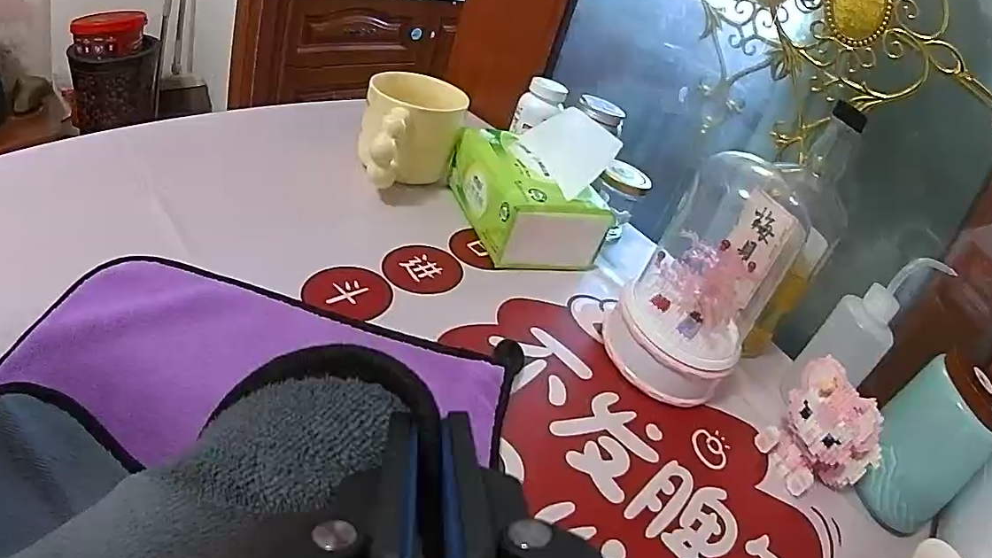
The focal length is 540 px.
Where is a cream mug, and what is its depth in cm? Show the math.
Pixel: (416, 113)
Opposite edges: (362, 124), (455, 141)
Size in pixels = sqrt((455 - 362)**2 + (141 - 124)**2) = 95 px
True size ~ 8.5 cm
Distance from the camera = focal length * true size / size in pixels = 540 * 8.5 / 95 = 48.3 cm
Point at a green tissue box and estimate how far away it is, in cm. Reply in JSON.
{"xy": [505, 193], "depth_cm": 41.0}
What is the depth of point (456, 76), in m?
0.755
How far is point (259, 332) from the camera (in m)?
0.314
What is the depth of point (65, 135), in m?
1.162
